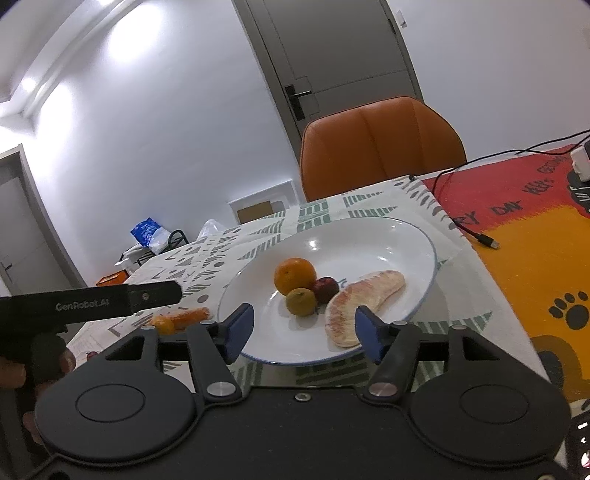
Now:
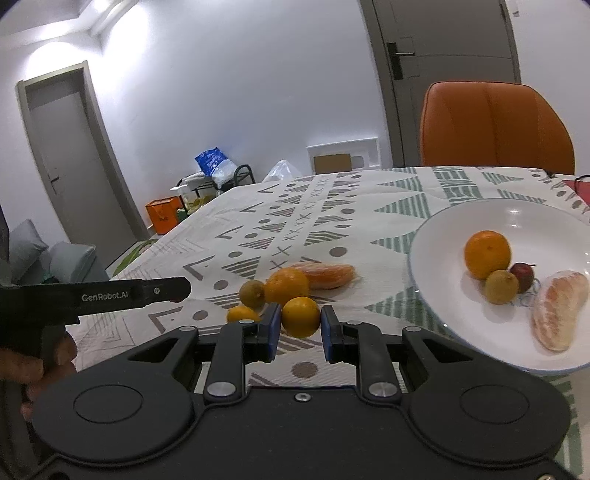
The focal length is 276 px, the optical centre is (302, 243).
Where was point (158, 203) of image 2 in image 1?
[107, 280]
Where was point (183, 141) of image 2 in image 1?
[118, 217]
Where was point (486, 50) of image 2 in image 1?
[380, 69]
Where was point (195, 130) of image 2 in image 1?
[127, 204]
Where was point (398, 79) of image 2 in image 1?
[301, 119]
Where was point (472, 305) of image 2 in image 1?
[282, 321]
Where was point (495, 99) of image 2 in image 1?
[372, 119]
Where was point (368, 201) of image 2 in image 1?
[237, 251]
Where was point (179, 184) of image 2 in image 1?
[121, 258]
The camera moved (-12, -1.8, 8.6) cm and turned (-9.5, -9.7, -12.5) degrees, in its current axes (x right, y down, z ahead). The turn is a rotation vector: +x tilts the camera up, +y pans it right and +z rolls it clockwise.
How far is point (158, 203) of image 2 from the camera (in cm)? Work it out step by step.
Same point in image 1: (107, 280)
Lens distortion: too large to triangulate
Depth ≈ 231.3 cm
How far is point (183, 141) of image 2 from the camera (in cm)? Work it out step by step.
Same point in image 1: (118, 217)
Lens distortion: too large to triangulate
Depth ≈ 202.7 cm
